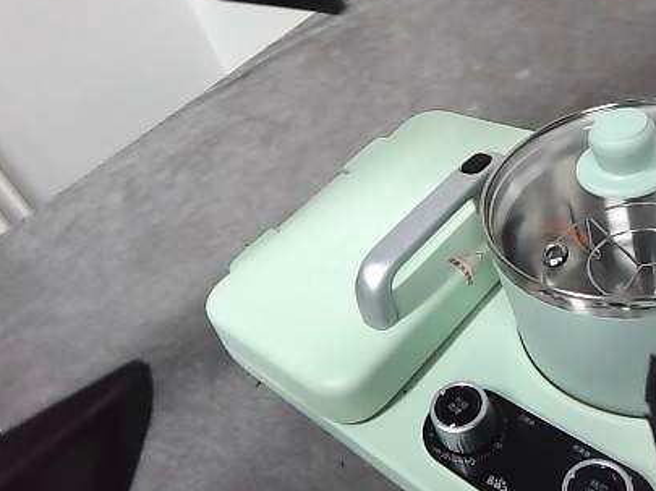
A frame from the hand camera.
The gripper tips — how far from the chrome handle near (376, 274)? 0.302 m
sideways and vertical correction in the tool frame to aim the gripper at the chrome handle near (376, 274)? left by 0.013 m, then down by 0.118 m
